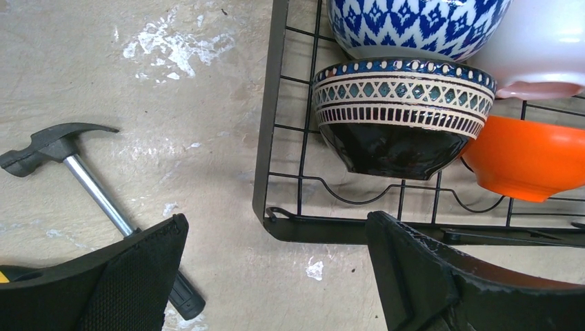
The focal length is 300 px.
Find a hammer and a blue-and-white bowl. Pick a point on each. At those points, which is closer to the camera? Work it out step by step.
Hammer: at (54, 146), depth ≈ 18.6 cm
Blue-and-white bowl: at (431, 29), depth ≈ 15.3 cm
Compare the depths: 15.3 < 18.6
Closer: blue-and-white bowl
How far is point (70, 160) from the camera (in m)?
0.192
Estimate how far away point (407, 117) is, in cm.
15.0
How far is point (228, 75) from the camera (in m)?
0.227
